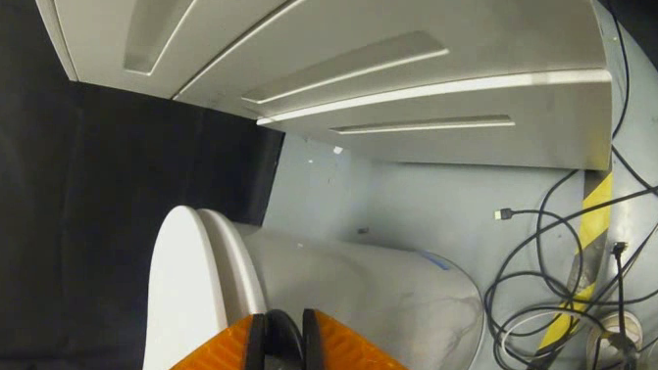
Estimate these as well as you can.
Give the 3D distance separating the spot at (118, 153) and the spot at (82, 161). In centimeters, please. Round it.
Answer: 11 centimeters
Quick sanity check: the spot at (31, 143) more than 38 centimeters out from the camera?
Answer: yep
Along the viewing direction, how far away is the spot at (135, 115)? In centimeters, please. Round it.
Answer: 77 centimeters
